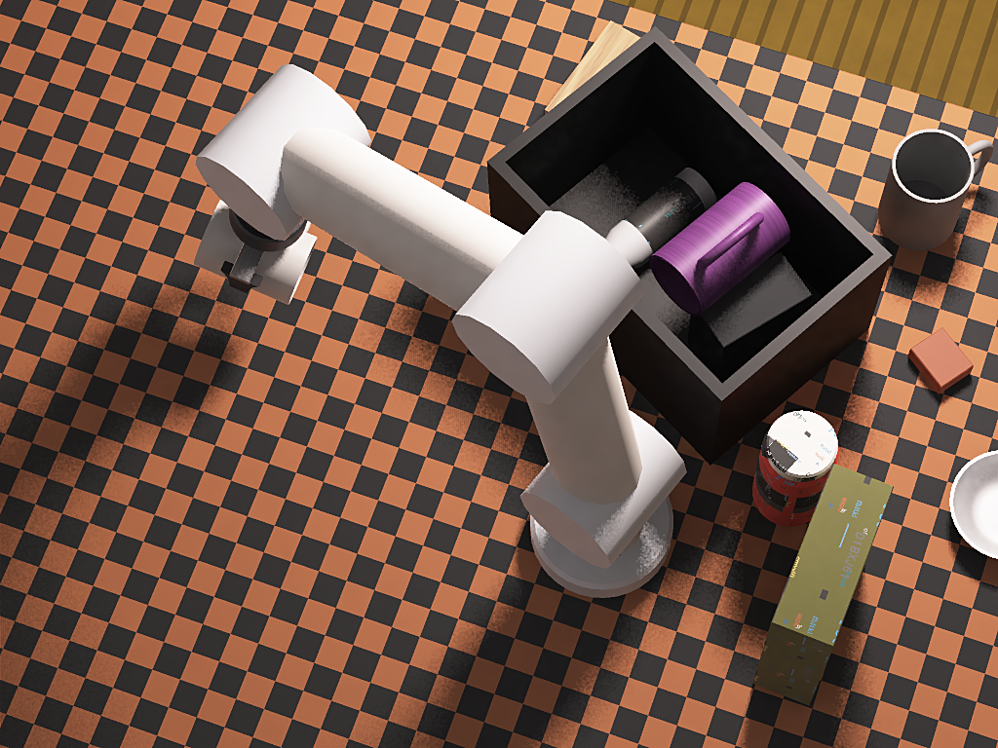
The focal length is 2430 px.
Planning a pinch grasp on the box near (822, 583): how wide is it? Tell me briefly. About 5 centimeters across.
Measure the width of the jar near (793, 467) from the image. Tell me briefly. Close to 6 centimeters.
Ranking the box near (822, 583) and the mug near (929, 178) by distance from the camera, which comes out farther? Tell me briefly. The mug is farther.
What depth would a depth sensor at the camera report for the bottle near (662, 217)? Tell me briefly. The bottle near (662, 217) sits about 224 centimeters away.
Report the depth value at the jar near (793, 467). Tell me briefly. It's about 205 centimeters away.
